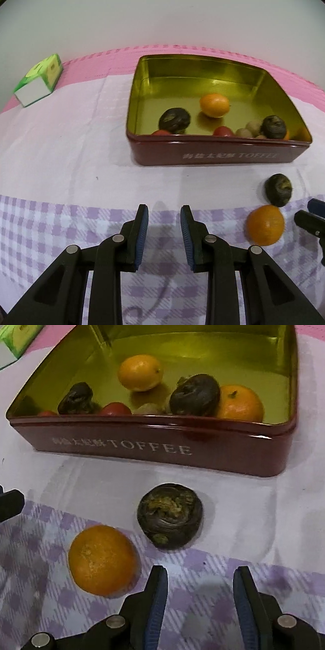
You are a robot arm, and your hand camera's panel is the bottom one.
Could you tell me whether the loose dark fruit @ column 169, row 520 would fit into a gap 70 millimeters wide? yep
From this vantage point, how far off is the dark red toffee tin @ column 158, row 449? That's 16.4 centimeters.
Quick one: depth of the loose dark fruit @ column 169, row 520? The camera is 13.9 centimeters from the loose dark fruit @ column 169, row 520.
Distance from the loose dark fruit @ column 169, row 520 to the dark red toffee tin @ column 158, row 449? They're about 5.2 centimeters apart.
